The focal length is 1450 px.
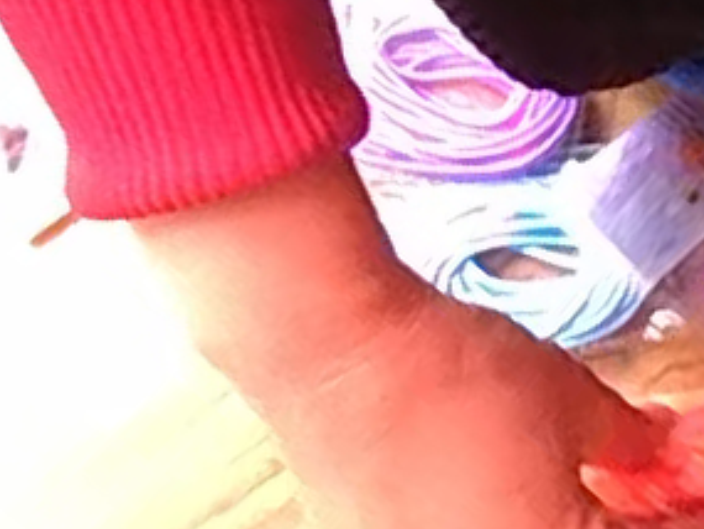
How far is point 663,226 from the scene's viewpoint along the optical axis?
0.509m

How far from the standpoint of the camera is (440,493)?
0.330 meters

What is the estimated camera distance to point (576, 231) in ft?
1.770

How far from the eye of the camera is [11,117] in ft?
1.884

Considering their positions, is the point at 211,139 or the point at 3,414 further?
the point at 3,414

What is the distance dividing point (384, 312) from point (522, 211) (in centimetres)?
23.3

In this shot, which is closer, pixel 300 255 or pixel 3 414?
pixel 300 255

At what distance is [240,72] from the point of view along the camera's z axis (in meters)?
0.305

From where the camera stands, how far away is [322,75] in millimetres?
316

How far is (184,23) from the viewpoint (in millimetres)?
299

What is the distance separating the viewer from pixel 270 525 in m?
0.524

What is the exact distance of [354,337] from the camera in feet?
1.048

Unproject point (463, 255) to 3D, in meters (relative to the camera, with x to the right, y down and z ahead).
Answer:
(0.042, -0.003, 0.541)

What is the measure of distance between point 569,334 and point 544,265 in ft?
0.104

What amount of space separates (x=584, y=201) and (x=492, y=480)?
0.231 meters

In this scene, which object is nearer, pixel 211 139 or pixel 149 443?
pixel 211 139

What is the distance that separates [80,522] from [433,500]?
23.0 centimetres

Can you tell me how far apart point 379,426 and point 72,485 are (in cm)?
23.5

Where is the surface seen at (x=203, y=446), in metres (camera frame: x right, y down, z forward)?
(-0.051, 0.064, 0.534)

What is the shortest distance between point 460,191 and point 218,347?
23.1 centimetres

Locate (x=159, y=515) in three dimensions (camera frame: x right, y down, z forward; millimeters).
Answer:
(-65, 87, 529)
